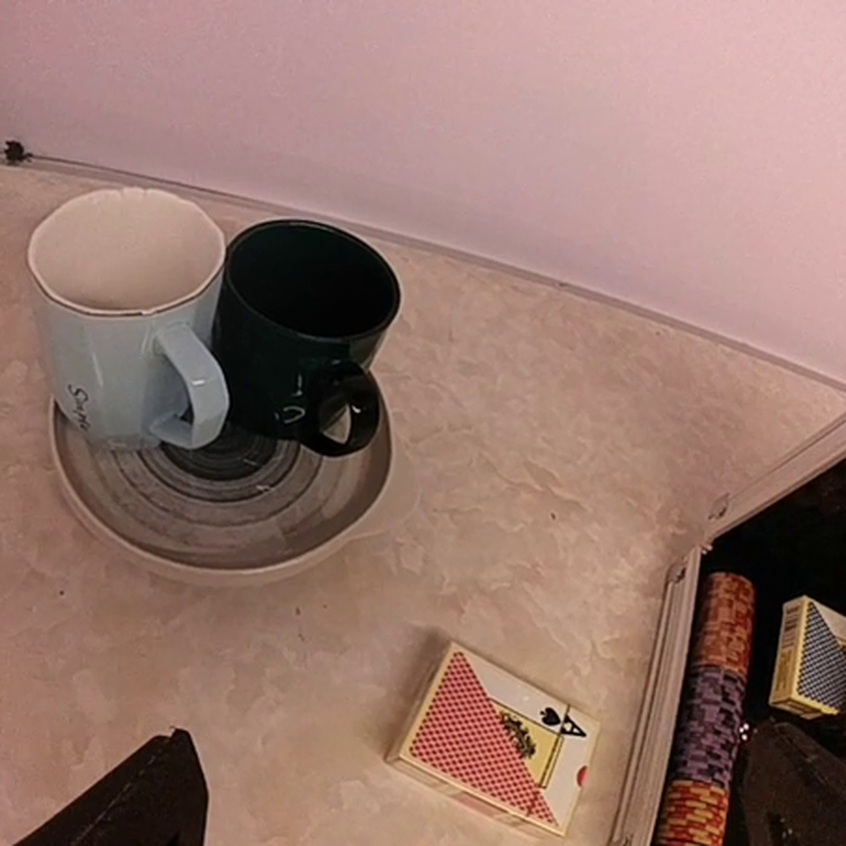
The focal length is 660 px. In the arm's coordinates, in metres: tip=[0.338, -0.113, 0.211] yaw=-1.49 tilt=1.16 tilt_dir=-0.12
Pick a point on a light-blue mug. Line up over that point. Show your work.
Light-blue mug: at (127, 262)
Where the gripper would land: (273, 839)
Gap right in the picture ~ -0.117 m
Gap up in the picture ~ 0.214 m
Picture right, in the arm's axes = (cos(yaw), sin(yaw)) = (cos(-1.49), sin(-1.49)) = (0.081, -0.997)
Picture up, in the arm's axes = (-sin(yaw), cos(yaw)) = (0.997, 0.081)
Move = gap right * picture right + gap up * picture up = -0.117 * (0.081, -0.997) + 0.214 * (0.997, 0.081) = (0.204, 0.134) m
Goal = tip + move = (0.338, -0.113) + (0.204, 0.134) = (0.542, 0.021) m
Distance to move = sqrt(0.204**2 + 0.134**2) = 0.244 m
Already lined up (within 0.02 m)? 0.244 >= 0.02, so no
